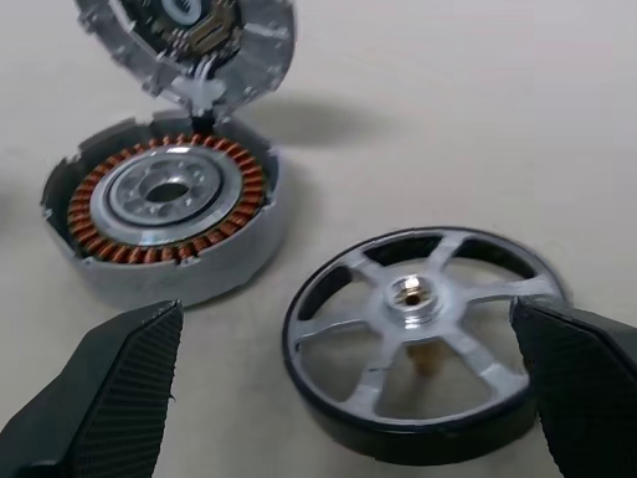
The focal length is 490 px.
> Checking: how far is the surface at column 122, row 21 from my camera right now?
19.8 centimetres
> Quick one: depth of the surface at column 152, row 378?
8.2 centimetres
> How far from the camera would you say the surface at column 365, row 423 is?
12.1 centimetres
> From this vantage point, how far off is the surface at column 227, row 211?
18.5 centimetres
